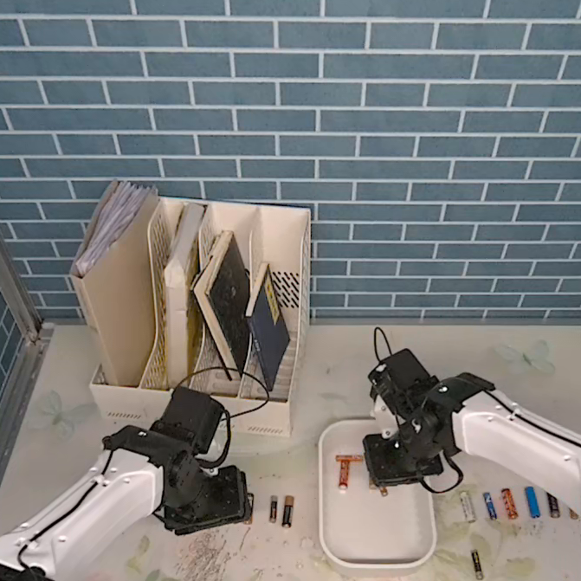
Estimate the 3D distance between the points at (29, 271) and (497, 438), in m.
0.932
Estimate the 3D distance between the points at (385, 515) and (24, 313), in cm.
78.3
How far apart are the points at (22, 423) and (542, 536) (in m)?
0.863
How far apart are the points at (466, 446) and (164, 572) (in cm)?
49.3
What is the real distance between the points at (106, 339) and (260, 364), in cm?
25.1
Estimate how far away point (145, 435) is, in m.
0.656
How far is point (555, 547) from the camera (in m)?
0.948
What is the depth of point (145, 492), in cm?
60.1
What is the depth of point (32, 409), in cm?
111.0
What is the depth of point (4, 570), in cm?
46.5
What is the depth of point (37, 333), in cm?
125.2
